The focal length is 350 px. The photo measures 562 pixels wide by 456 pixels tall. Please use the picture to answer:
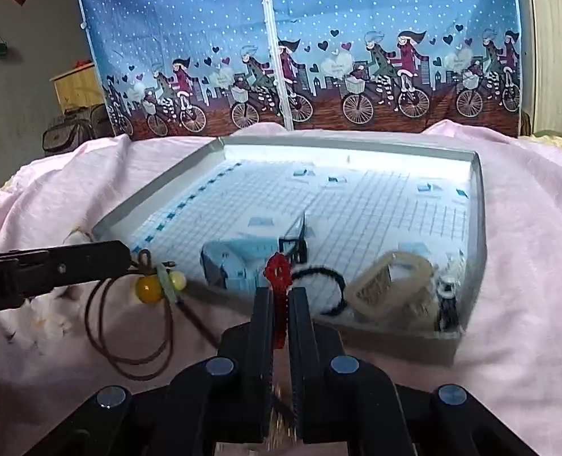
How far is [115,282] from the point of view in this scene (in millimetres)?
298

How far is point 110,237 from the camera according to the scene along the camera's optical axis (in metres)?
0.344

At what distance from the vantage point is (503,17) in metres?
0.729

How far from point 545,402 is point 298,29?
3.299 feet

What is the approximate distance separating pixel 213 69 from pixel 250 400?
110.6cm

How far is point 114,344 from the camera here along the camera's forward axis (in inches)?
9.17

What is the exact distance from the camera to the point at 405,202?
32.1 centimetres

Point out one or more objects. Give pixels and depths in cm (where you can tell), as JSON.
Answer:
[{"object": "pendant necklace", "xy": [160, 288]}, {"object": "tray", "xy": [454, 344], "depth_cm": 16.5}, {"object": "blue watch", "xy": [236, 265], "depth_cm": 23.7}]

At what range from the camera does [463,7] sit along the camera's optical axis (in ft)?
2.377

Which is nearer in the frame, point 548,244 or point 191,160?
point 548,244

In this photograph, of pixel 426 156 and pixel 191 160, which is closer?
pixel 426 156

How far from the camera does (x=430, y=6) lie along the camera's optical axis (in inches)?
29.44

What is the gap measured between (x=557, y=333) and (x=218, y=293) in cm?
23.4

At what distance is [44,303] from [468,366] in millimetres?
344

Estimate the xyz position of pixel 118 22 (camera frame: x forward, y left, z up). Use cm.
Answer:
(99.7, 59.0, 73.3)

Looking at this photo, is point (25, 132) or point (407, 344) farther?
point (25, 132)

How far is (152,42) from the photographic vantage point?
1010 millimetres

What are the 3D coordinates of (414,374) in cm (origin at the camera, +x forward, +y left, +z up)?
(17.6, -7.6, -8.4)
